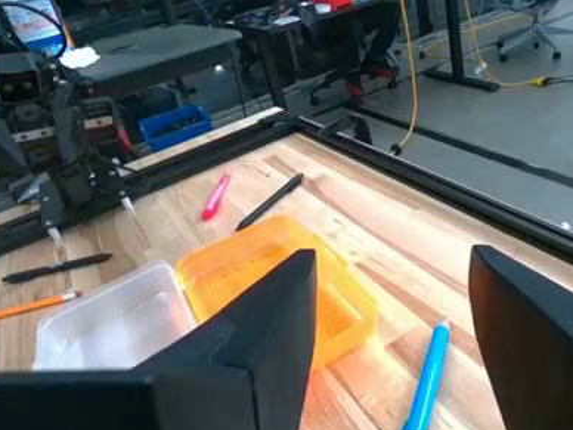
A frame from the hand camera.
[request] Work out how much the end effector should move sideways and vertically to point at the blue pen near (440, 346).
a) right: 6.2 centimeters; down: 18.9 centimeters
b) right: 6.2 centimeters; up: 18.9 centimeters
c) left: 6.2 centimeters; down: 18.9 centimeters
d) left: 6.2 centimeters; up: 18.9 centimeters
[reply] a
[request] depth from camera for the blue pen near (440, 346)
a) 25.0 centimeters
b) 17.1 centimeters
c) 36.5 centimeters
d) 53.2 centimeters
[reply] c
